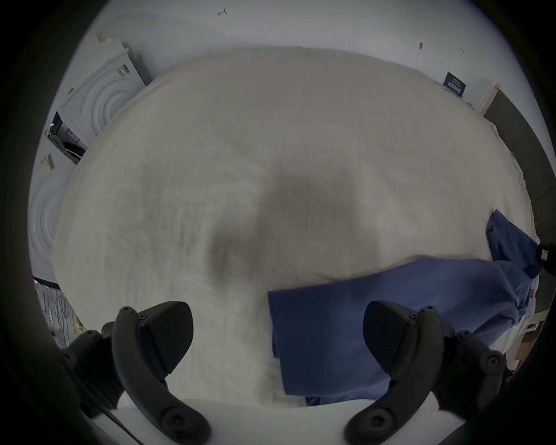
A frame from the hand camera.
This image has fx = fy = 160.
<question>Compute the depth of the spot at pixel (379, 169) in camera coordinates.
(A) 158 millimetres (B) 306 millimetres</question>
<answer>(A)</answer>
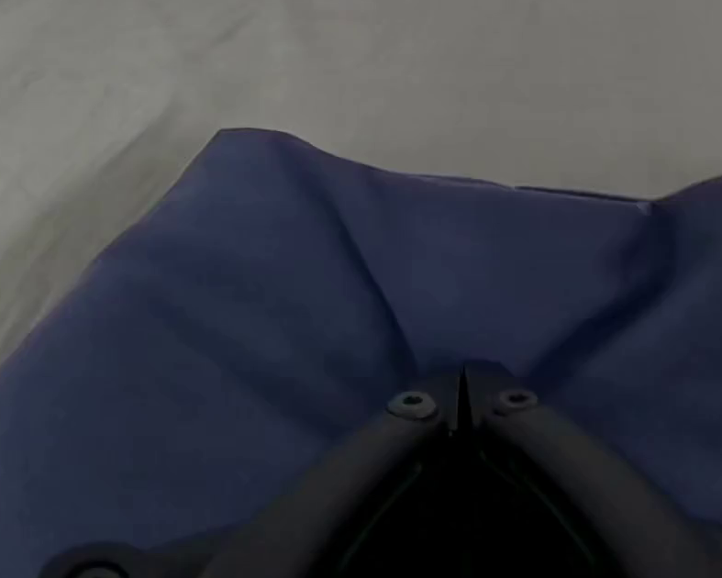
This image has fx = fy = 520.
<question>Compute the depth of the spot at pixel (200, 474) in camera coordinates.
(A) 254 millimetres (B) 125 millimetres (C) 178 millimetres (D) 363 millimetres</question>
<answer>(B)</answer>
